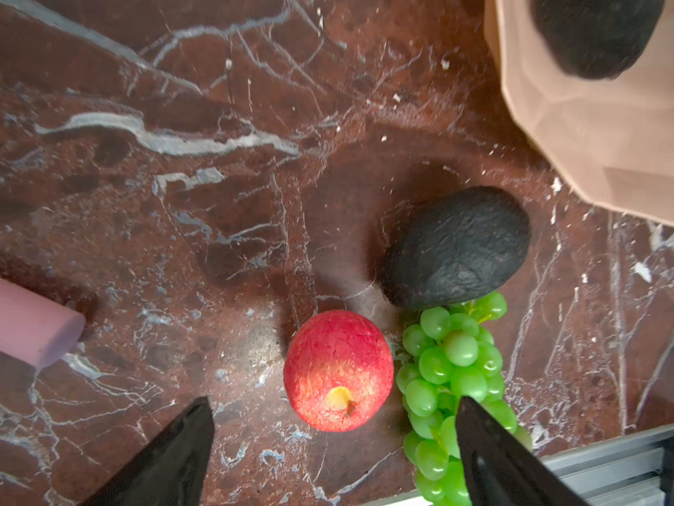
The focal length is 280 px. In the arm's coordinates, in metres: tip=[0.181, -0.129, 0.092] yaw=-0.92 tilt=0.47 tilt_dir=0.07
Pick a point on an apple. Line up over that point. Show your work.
Apple: at (337, 369)
Where the gripper would land: (305, 356)
Offset right in the image ≈ 0.014 m
Offset up in the image ≈ -0.005 m
Image right, in the arm's axes = (cos(yaw), sin(yaw)) = (cos(-0.92), sin(-0.92)) = (0.606, -0.796)
Image up, in the arm's axes = (-sin(yaw), cos(yaw)) = (0.796, 0.606)
Move = offset right · image right + offset up · image up = 0.014 · (0.606, -0.796) + (-0.005) · (0.796, 0.606) = (0.005, -0.014) m
Target = tip + move = (0.181, -0.129) + (0.005, -0.014) = (0.186, -0.143) m
Distance to move = √(0.005² + (-0.014)²) = 0.015 m
Already lined up (within 0.02 m)? 0.015 < 0.02, so yes
